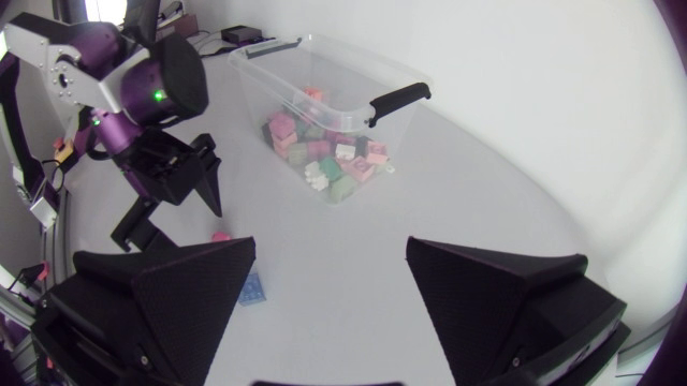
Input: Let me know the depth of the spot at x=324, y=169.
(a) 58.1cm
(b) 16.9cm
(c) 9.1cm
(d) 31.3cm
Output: (d) 31.3cm
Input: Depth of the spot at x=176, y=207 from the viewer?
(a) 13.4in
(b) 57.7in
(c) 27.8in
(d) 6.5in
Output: (a) 13.4in
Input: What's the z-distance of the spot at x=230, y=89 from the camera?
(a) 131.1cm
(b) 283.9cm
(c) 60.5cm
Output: (c) 60.5cm
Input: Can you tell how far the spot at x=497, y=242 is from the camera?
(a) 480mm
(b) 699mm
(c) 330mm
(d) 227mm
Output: (c) 330mm
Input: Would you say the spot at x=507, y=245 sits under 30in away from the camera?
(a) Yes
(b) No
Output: (a) Yes
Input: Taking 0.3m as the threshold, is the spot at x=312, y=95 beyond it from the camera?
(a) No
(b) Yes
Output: (b) Yes
